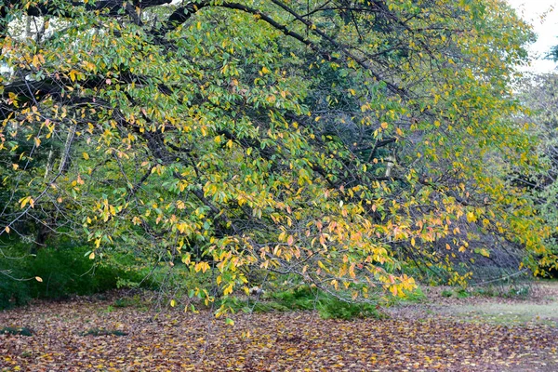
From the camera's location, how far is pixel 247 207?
651 centimetres

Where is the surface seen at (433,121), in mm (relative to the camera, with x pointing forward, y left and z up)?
(7180, -1926, 804)

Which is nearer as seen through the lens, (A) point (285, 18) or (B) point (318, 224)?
(B) point (318, 224)

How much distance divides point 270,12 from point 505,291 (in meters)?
14.3

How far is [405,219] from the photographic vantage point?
5754mm

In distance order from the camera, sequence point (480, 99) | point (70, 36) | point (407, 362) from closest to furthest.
point (70, 36)
point (480, 99)
point (407, 362)

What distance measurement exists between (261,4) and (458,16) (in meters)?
2.85

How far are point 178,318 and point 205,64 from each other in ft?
27.3

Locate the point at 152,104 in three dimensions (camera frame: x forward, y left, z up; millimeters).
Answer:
(5496, 1200, 775)

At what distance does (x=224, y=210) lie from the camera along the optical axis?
5.46 meters

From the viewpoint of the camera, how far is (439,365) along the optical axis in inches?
325

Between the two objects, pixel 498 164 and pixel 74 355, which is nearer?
pixel 74 355

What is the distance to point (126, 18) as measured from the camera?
669 centimetres

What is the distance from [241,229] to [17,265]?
37.4 ft

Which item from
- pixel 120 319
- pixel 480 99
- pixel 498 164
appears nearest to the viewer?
pixel 480 99

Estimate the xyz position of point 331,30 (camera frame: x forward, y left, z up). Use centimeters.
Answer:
(1017, -93, 274)

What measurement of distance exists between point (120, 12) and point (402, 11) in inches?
157

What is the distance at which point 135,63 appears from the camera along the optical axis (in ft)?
18.0

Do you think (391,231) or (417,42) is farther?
(417,42)

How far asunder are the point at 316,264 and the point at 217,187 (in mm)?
1113

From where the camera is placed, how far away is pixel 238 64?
8.11m

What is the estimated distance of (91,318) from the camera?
46.3ft

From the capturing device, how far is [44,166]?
14312 mm
